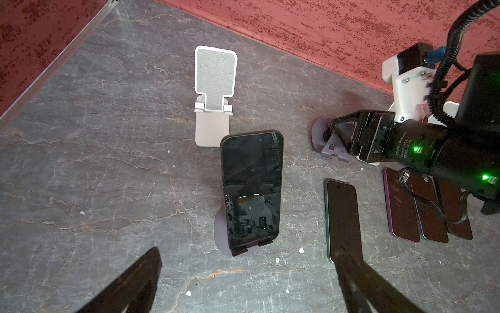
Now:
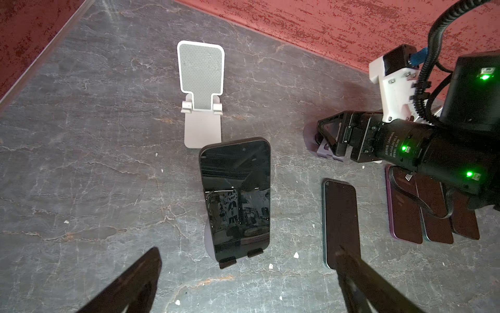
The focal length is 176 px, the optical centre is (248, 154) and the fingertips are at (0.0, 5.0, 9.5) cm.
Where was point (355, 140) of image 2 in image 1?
[365, 139]
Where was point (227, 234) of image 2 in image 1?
[235, 228]
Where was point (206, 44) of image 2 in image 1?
[221, 50]
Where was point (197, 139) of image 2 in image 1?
[206, 138]
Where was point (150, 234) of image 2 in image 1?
[162, 226]
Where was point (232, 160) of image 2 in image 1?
[246, 153]
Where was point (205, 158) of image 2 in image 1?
[226, 146]
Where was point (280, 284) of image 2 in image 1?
[286, 278]
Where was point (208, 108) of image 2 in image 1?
[219, 109]
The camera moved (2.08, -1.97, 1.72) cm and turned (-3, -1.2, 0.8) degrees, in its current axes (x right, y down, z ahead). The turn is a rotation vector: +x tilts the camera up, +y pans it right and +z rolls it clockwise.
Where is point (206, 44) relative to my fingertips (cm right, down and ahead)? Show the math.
In image 1: (221, 50)
Lens distortion: small
With the camera's turn undone = (221, 50) rotated by (3, 1.2, -0.8) degrees = (222, 38)
Disparity in x = 222 - 206 = 16 px
Pixels from centre = 222 - 248 = -26 px
Depth = (focal length · move right - pixels from centre · move ahead) / disparity = (176 · 2.08 - (-26) · 1.72) / 16 = (366.08 - (-44.72)) / 16 = 410.8 / 16 = 25.7 cm
Right of the camera ≈ -6.1 cm
Down from the camera ≈ -15.0 cm
From the fingertips = (right, down, depth) - fingertips = (-6.1, -15.0, 25.7) - (0.0, 5.0, 9.5) = (-6.1, -20.0, 16.2) cm
Would the fingertips close on that exact spot? no
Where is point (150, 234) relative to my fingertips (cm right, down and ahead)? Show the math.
In image 1: (162, 226)
Lens distortion: small
With the camera's turn undone = (162, 226) rotated by (3, 1.2, -0.8) degrees = (169, 216)
Disparity in x = 169 - 150 = 19 px
Pixels from centre = 169 - 248 = -79 px
Depth = (focal length · move right - pixels from centre · move ahead) / disparity = (176 · 2.08 - (-79) · 1.72) / 19 = (366.08 - (-135.88)) / 19 = 501.96 / 19 = 26.4 cm
Right of the camera ≈ -14.7 cm
Down from the camera ≈ 11.2 cm
From the fingertips = (right, down, depth) - fingertips = (-14.7, 11.2, 26.4) - (0.0, 5.0, 9.5) = (-14.7, 6.2, 16.9) cm
Would the fingertips close on that exact spot? no
